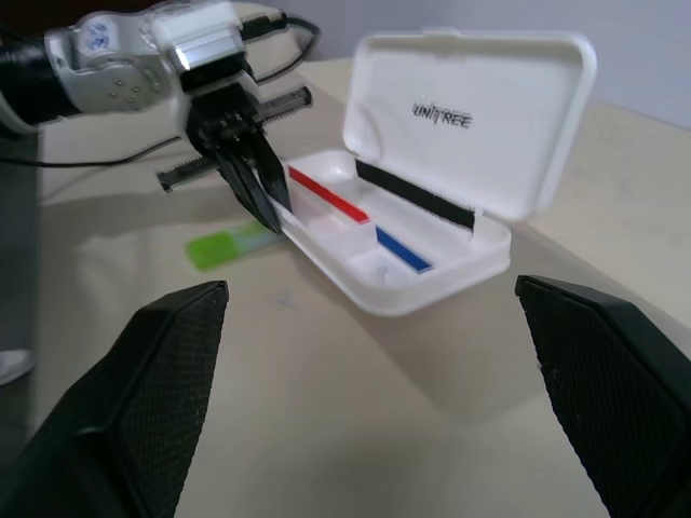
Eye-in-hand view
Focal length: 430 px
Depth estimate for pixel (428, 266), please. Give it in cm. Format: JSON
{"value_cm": 26.3}
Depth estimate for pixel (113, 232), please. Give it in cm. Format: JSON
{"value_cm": 33.9}
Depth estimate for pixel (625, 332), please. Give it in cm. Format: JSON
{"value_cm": 6.7}
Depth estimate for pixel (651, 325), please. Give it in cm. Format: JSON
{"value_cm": 6.9}
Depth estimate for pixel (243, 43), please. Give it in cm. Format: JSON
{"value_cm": 24.9}
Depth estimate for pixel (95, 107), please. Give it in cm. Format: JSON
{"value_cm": 31.8}
